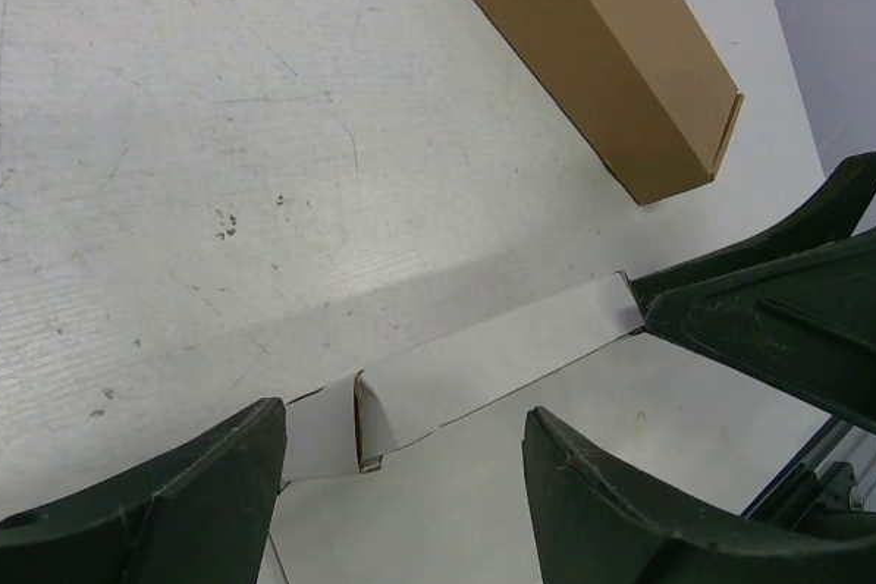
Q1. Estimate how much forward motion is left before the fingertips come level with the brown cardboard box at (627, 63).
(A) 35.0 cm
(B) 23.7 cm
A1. (B) 23.7 cm

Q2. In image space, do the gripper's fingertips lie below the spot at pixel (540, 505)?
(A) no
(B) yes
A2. (A) no

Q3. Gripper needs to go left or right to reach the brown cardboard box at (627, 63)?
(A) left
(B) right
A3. (B) right

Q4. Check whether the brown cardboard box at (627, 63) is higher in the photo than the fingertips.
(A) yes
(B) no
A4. (A) yes

